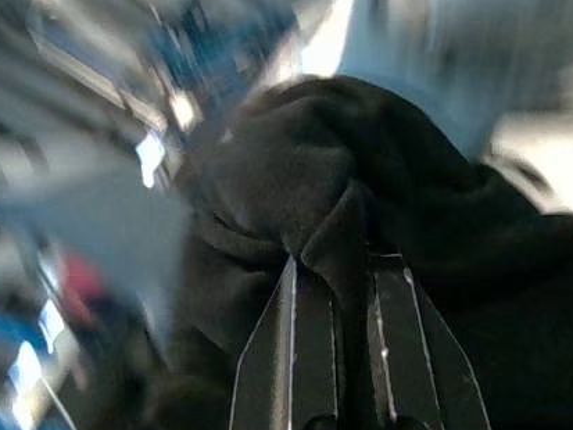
Find the depth of the spot at (x=254, y=228). [inches] Number only. -> 3.7
So how far away from us is the spot at (x=472, y=287) in this picture (inches)? Number only. -> 4.2
What is the depth value of the spot at (x=368, y=362) (inches)? Number only. -> 3.0
Please tell me the depth of the spot at (x=364, y=240) as seen from the camera. [inches] Number only. -> 3.3
What's the z-distance of the spot at (x=563, y=303) from the camera (inches)? Number only. -> 4.2
Let me know the depth of the spot at (x=303, y=242). [inches] Number only. -> 3.2
